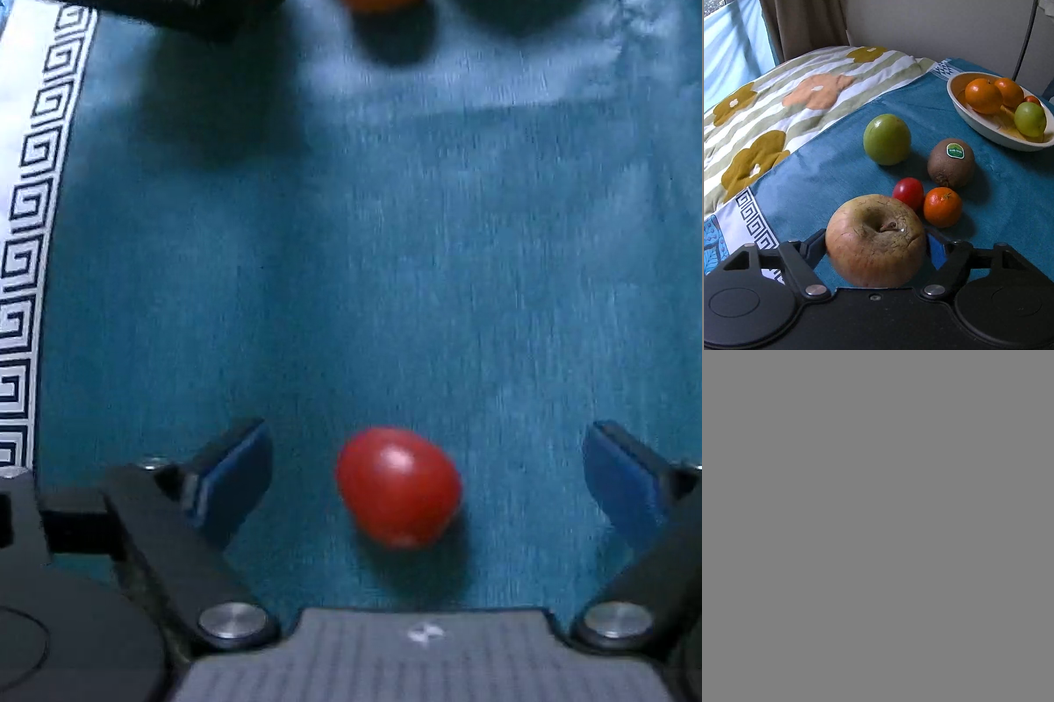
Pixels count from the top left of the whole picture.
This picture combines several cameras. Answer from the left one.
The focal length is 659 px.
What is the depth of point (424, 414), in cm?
19.3
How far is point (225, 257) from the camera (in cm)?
21.8
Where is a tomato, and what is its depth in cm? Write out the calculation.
Position in the image: (399, 486)
Endpoints: (340, 452), (452, 523)
Size in pixels = sqrt((452 - 340)**2 + (523 - 452)**2) = 133 px
Physical size ~ 3.6 cm
Depth = focal length * physical size / size in pixels = 659 * 3.6 / 133 = 17.8 cm
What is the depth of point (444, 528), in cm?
17.0
